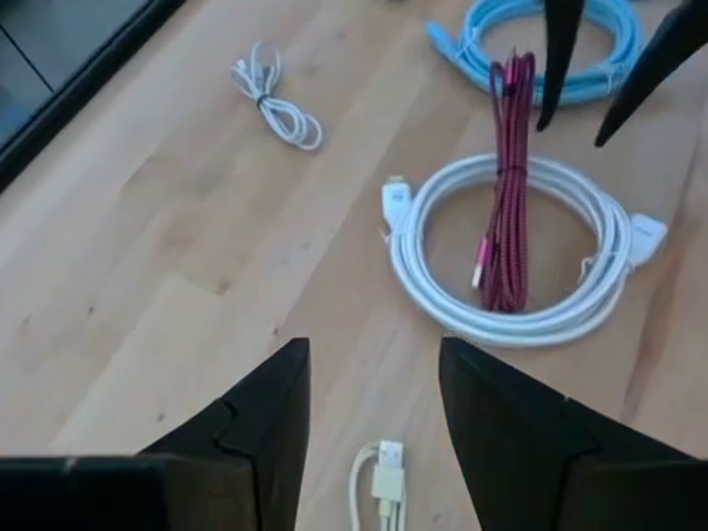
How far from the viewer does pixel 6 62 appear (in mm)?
2193

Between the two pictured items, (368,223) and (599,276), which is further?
(368,223)

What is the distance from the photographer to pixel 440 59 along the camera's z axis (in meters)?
0.399

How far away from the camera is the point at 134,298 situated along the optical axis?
0.324 meters

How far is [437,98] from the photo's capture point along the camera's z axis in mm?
377

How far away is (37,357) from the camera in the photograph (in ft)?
1.021

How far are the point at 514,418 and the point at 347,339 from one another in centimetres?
21.7

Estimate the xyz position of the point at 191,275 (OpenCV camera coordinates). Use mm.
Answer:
(-114, 7, 327)

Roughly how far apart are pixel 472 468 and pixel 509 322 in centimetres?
18.3

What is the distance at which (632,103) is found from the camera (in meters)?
0.251

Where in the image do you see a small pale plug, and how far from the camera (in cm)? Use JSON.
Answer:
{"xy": [385, 481], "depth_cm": 23.4}

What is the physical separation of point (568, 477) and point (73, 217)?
41.0 centimetres

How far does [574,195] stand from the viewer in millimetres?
295

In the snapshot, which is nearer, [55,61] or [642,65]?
[642,65]

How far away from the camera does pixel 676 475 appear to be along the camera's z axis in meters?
0.044

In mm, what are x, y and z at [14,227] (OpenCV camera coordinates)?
(-282, -31, 378)

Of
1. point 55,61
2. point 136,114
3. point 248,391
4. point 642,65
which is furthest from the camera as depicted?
point 55,61

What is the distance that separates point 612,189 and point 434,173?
113 millimetres
